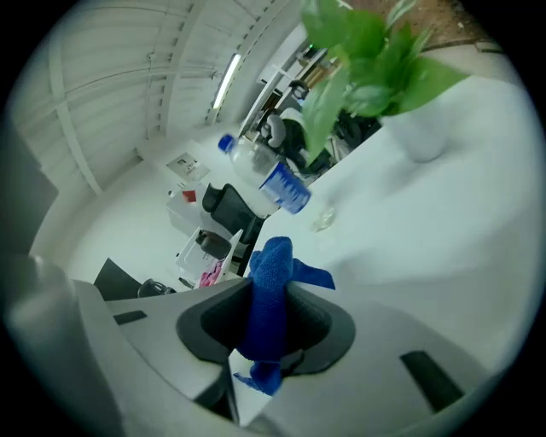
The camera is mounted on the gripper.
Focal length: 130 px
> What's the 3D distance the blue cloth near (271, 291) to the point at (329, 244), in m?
approximately 0.147 metres
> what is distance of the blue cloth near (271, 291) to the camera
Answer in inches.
approximately 3.3 inches
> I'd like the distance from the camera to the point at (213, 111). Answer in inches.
approximately 106.0 inches
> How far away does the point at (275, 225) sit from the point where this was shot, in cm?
approximately 43.9 centimetres
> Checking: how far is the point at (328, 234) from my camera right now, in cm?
approximately 21.4 centimetres
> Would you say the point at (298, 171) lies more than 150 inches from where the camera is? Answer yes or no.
no
